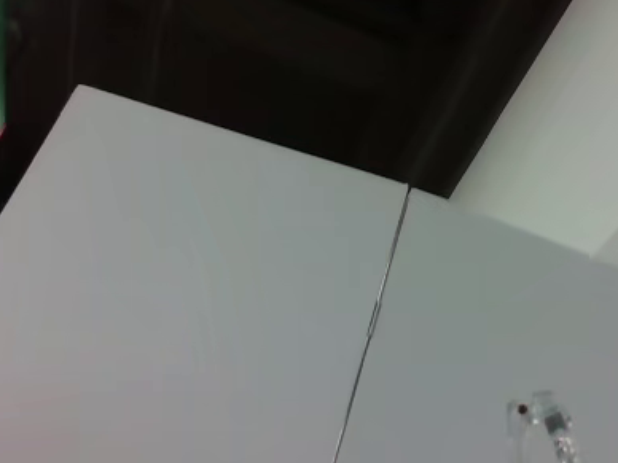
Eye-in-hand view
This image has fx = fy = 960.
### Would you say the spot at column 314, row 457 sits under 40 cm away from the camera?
No

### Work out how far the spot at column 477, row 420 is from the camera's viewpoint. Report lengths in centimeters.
96.4 cm

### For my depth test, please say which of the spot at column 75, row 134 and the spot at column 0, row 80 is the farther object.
The spot at column 0, row 80

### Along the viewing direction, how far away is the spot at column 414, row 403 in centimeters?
95.8 cm

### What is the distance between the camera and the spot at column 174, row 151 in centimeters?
106.9 cm

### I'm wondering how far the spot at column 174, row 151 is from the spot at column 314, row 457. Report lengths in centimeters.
37.2 cm

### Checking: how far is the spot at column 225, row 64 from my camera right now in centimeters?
351.6 cm

